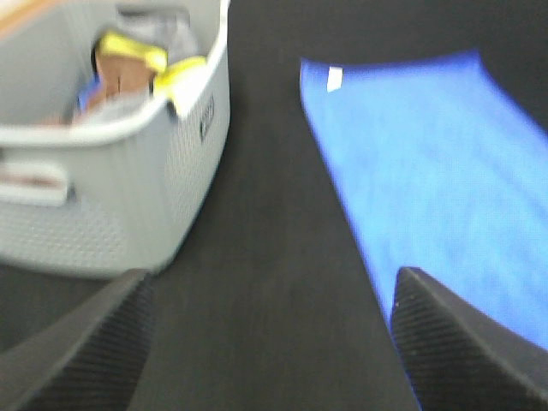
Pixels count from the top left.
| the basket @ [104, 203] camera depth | 14.8in |
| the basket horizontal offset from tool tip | Left: 5.7in |
